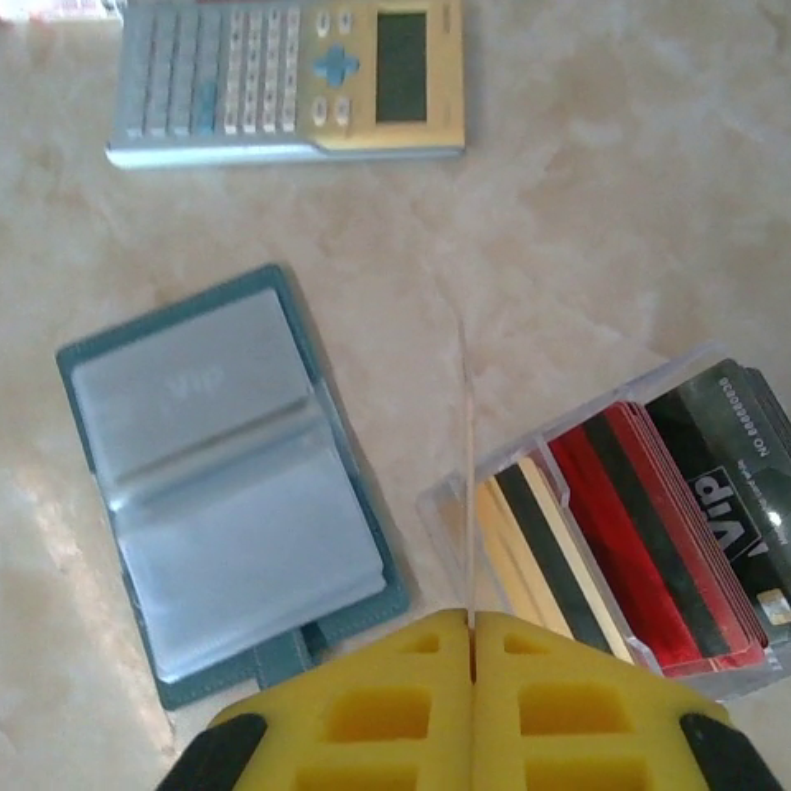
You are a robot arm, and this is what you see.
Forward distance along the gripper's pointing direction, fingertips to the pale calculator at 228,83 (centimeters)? 25.6 centimeters
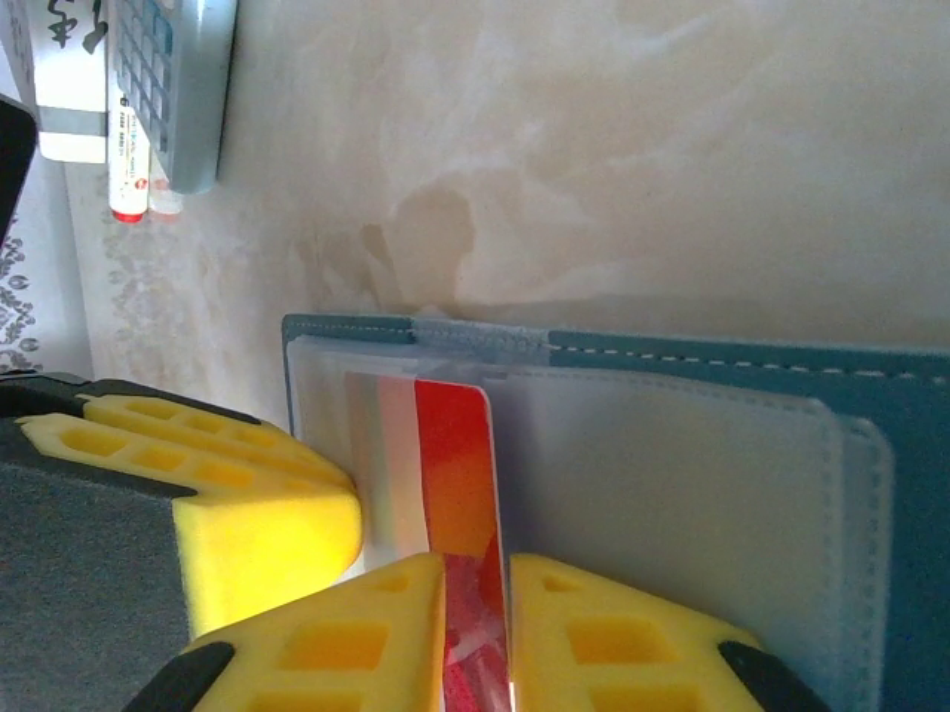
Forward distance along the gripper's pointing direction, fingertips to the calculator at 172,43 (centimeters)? 12.5 centimeters
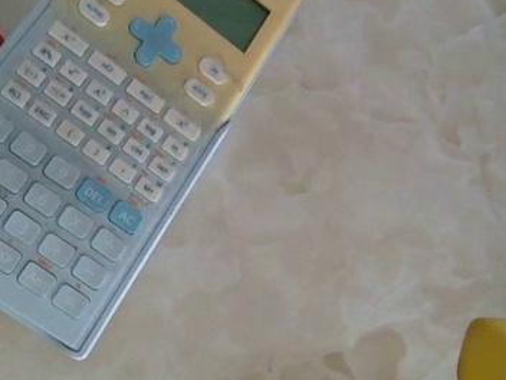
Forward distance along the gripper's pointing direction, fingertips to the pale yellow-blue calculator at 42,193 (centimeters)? 8.4 centimeters
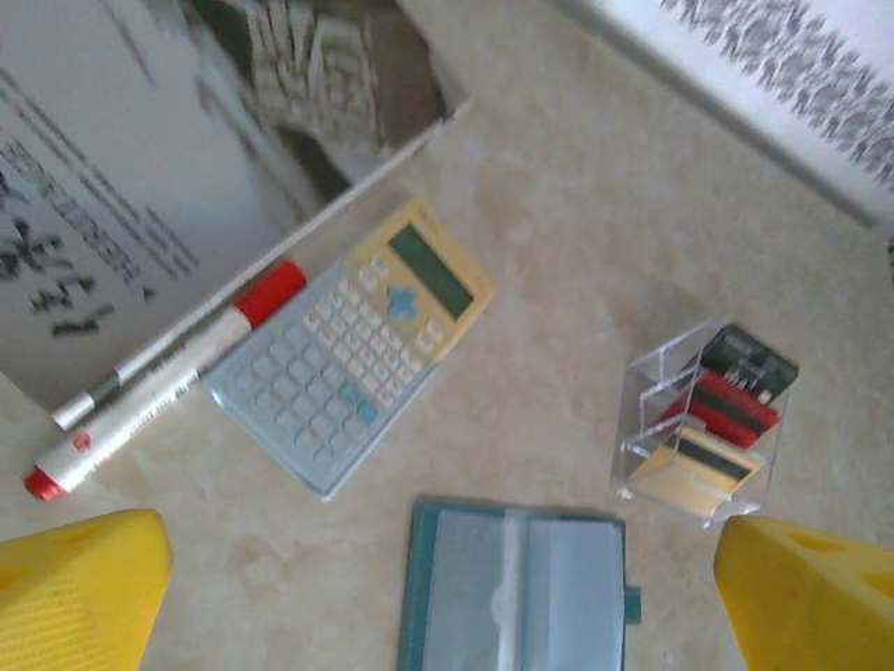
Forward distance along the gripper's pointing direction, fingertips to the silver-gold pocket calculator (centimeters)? 16.4 centimeters
